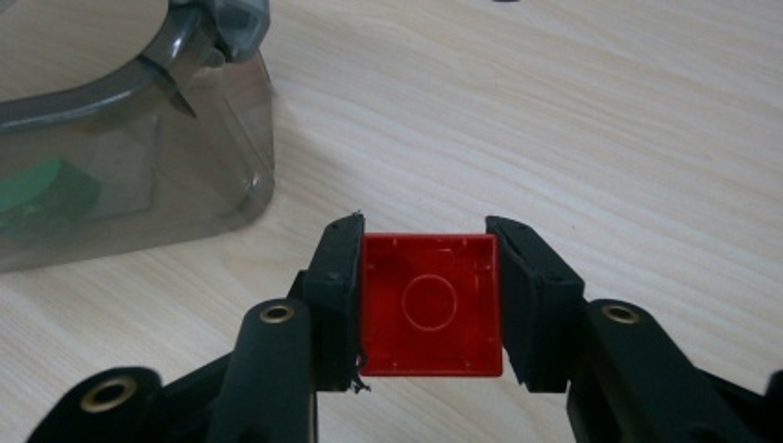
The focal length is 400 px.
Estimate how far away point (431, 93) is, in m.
0.26
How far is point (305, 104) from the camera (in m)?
0.27
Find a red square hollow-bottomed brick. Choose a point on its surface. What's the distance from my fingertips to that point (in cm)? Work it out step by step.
Where the fingertips would meet: at (422, 244), depth: about 11.2 cm
Red square hollow-bottomed brick: at (431, 299), depth: about 8.9 cm
Ahead = object depth - fingertip depth = 8.9 - 11.2 = -2.3 cm
Right of the fingertips: about 0.0 cm
Down from the fingertips: about 1.1 cm
Straight-line distance = sqrt(ahead^2 + right^2 + down^2) = sqrt((-2.3)^2 + 0.0^2 + 1.1^2) = 2.5 cm
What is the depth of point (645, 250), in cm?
21.1
